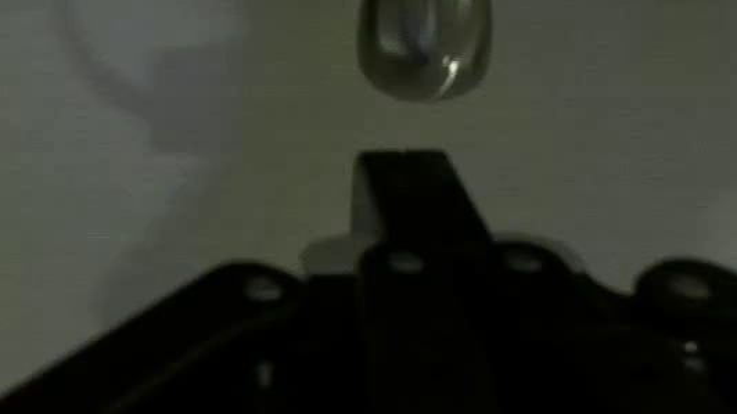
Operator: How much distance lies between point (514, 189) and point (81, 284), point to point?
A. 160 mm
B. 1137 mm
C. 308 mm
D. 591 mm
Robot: A.
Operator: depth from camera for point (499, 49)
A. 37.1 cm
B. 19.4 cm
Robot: A.
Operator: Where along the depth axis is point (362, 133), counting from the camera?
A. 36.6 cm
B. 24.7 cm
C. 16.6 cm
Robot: A.
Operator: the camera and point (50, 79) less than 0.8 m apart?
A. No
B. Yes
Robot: B.
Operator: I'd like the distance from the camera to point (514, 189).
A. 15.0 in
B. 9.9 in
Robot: A.
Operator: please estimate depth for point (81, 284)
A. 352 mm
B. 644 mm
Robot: A.
